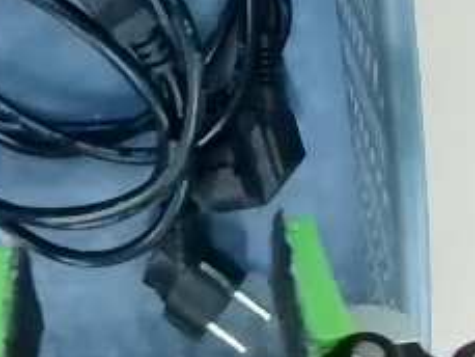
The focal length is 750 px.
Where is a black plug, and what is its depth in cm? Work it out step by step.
Position in the image: (193, 277)
Endpoints: (165, 317), (237, 264)
Size in pixels = √((237 − 165)² + (317 − 264)²) = 89 px
True size ≈ 4.0 cm
Distance from the camera = focal length × true size ÷ size in pixels = 750 × 4.0 ÷ 89 = 33.7 cm
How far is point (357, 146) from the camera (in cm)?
26.2
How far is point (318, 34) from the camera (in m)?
0.279
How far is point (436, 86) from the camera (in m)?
0.282
